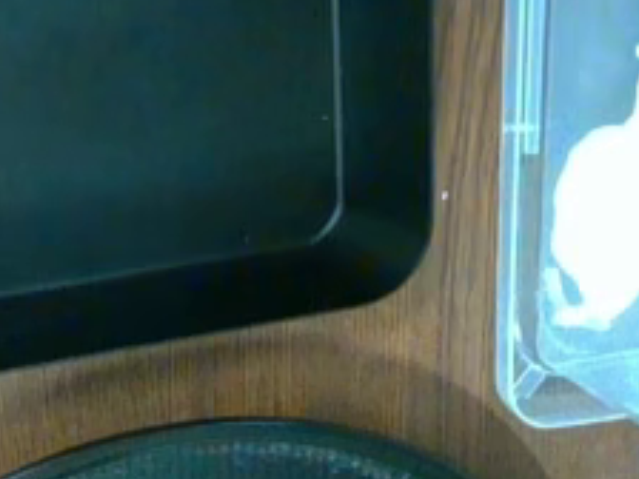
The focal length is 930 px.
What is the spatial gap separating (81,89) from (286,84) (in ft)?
0.229

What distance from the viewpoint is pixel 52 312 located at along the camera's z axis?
0.934 ft

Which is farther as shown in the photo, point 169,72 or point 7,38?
point 169,72

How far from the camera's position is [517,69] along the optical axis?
0.354 metres

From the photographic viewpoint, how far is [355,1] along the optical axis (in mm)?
314

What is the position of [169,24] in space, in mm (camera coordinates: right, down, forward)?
(-48, -68, 290)

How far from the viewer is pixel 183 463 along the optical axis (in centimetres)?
32.6

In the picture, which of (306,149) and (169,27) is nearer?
(169,27)

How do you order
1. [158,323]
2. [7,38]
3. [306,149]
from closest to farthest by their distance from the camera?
1. [7,38]
2. [158,323]
3. [306,149]

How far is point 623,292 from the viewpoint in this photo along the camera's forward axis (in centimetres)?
38.2

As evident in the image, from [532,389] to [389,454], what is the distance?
0.066 m

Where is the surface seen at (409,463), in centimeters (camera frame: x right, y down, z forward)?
(3.2, 8.5, 36.2)

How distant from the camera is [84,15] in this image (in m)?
0.277

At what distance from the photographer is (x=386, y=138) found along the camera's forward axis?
1.046ft

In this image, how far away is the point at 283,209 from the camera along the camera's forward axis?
1.060 ft

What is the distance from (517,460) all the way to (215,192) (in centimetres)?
17.9

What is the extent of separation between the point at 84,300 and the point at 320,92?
0.106 m

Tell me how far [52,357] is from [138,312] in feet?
0.111

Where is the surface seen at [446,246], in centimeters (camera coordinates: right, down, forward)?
(4.4, 0.3, 35.8)

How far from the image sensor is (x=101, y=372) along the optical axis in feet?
1.009

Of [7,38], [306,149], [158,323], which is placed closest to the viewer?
[7,38]

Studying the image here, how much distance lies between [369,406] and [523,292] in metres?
0.073
